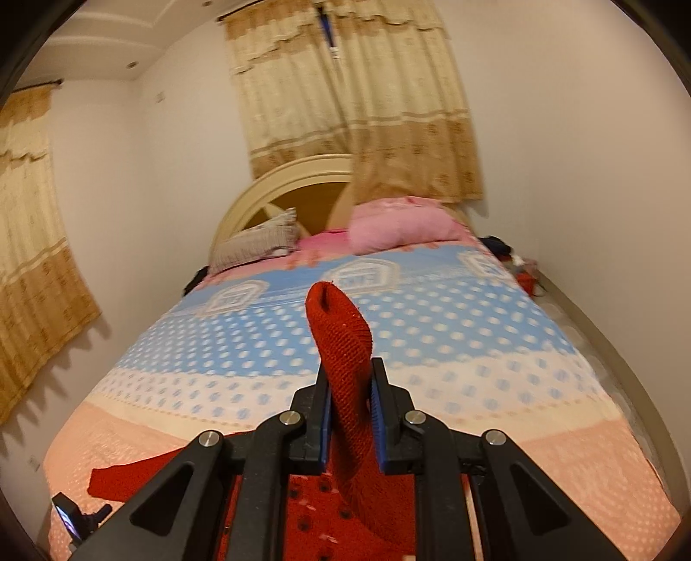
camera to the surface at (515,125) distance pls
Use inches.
48.8 in.
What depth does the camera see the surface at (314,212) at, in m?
1.677 m.
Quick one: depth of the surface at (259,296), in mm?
1083 mm.
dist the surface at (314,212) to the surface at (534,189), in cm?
156.8 cm.
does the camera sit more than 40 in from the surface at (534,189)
Yes.
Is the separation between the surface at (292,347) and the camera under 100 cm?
Yes.
